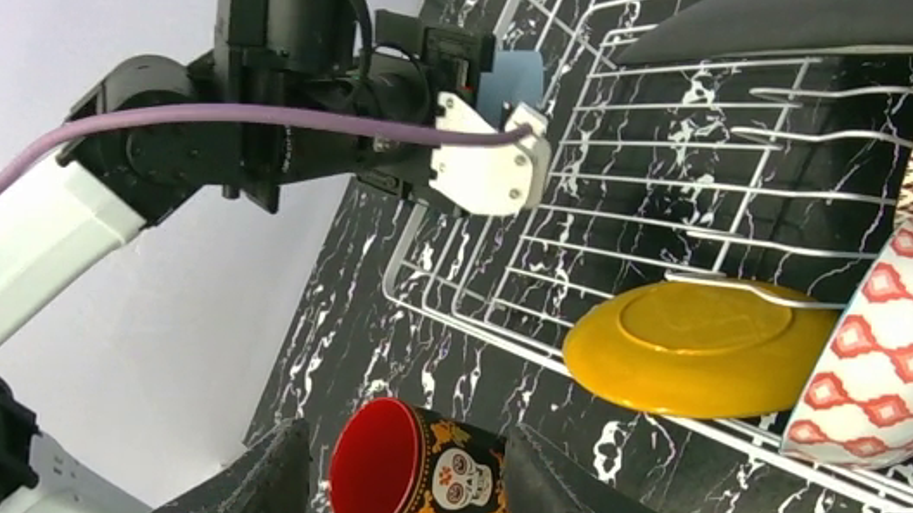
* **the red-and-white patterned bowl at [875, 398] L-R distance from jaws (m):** right 0.18
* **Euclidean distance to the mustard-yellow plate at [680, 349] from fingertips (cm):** 23
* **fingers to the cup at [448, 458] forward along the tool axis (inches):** 7
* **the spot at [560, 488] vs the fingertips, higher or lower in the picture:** lower
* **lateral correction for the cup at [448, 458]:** right
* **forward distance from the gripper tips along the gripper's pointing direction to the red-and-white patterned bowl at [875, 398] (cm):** 7
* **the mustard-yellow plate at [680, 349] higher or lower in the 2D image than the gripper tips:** higher
